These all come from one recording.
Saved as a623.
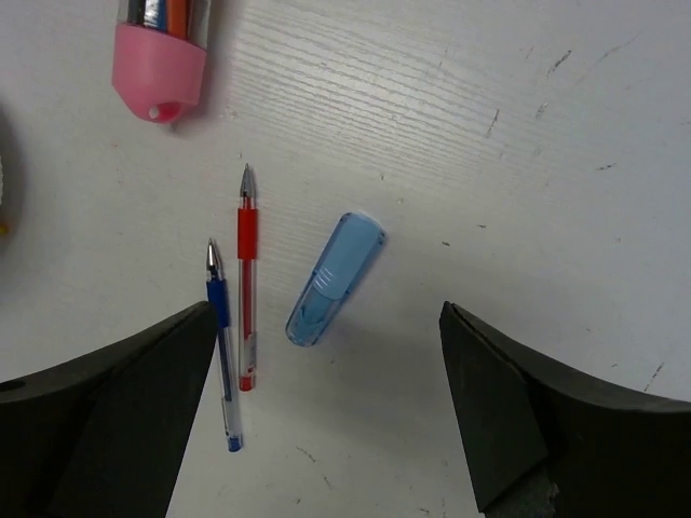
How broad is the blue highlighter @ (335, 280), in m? Looks like 0.026 m.
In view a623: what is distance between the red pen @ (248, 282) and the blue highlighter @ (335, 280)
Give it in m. I'd say 0.054 m.
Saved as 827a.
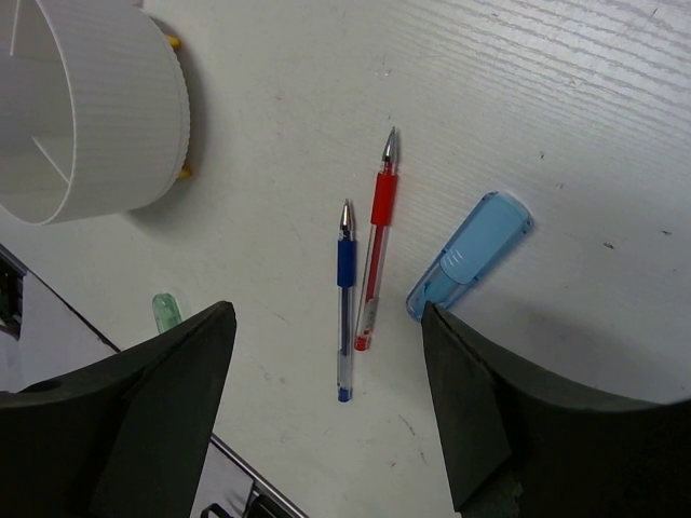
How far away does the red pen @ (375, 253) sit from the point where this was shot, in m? Looks like 0.253 m.
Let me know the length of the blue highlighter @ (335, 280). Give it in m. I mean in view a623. I'd say 0.087 m.
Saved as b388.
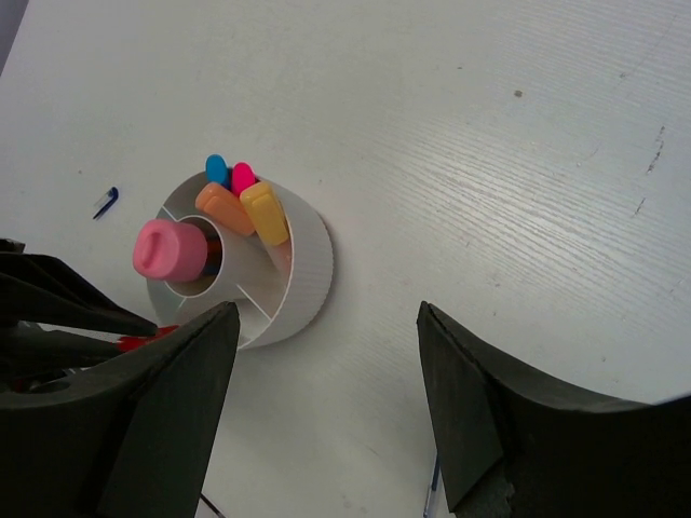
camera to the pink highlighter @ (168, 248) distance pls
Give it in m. Roughly 0.278 m from the viewpoint.
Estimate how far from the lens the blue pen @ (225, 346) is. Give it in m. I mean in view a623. Somewhere near 0.263 m.
